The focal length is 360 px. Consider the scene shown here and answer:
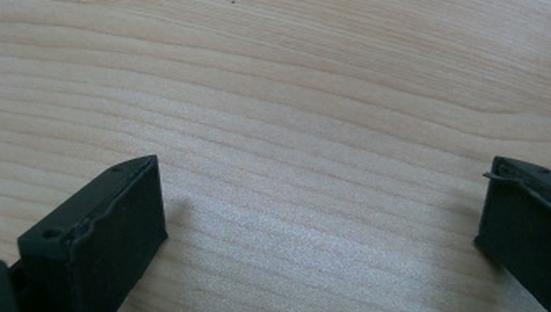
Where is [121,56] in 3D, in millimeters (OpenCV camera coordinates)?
(-55, -36, 129)

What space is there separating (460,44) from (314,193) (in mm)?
79

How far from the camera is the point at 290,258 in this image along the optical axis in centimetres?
9.4

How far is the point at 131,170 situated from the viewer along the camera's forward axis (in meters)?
0.078

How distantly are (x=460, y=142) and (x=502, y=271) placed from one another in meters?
0.038

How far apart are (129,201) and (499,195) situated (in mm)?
79

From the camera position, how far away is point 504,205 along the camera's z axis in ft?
0.249

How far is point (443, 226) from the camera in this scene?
0.315ft

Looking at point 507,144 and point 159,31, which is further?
point 159,31

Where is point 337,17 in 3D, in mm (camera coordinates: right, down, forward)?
(24, -53, 133)

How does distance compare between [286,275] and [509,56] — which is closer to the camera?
[286,275]

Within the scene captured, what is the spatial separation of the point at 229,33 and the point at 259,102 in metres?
0.033

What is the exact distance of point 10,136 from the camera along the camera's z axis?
0.380ft

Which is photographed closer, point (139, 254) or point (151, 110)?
point (139, 254)

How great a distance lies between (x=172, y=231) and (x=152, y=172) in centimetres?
2.4

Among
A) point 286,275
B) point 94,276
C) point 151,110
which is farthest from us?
point 151,110

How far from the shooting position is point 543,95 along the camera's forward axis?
4.46 inches

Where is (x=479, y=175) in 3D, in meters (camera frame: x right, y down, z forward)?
(0.060, 0.006, 0.102)

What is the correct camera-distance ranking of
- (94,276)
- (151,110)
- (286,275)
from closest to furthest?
(94,276), (286,275), (151,110)

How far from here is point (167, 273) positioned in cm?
9.4

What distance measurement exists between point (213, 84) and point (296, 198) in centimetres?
5.0

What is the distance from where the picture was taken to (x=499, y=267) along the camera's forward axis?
0.091 metres

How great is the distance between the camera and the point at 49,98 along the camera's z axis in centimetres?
12.2
